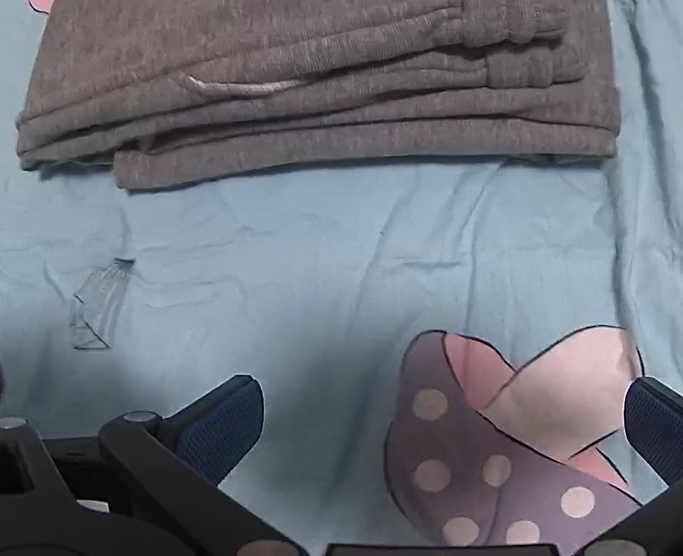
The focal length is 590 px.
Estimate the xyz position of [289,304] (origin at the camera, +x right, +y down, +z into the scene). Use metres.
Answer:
(-0.025, 0.013, 0.280)

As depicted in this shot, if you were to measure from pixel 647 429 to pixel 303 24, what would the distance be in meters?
0.214

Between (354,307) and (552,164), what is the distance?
12.6 cm

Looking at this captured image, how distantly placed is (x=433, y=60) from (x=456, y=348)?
132 millimetres

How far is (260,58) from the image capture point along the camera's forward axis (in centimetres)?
24.2

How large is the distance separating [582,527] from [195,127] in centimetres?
26.6

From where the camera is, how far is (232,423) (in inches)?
4.69

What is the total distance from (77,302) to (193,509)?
267 millimetres

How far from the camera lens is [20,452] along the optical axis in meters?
0.079

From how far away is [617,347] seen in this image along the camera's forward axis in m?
0.250

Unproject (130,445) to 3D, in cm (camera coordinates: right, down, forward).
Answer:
(-3.4, 2.6, 8.6)

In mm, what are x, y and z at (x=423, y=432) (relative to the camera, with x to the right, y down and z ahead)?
(35, 69, 255)

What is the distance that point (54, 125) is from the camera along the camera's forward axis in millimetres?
282

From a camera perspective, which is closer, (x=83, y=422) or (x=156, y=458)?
(x=156, y=458)

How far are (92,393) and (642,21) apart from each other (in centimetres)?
36.3

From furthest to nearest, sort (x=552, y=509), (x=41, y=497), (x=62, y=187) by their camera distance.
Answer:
1. (x=62, y=187)
2. (x=552, y=509)
3. (x=41, y=497)

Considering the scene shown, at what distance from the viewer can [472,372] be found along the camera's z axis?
25.9 cm

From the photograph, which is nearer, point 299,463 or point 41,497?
point 41,497

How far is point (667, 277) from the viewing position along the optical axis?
0.823 ft

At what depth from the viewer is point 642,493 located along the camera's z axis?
0.231 metres

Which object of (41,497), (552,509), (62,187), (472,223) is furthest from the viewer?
(62,187)

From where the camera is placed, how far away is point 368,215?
28.7 centimetres

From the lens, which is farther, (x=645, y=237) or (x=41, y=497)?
(x=645, y=237)
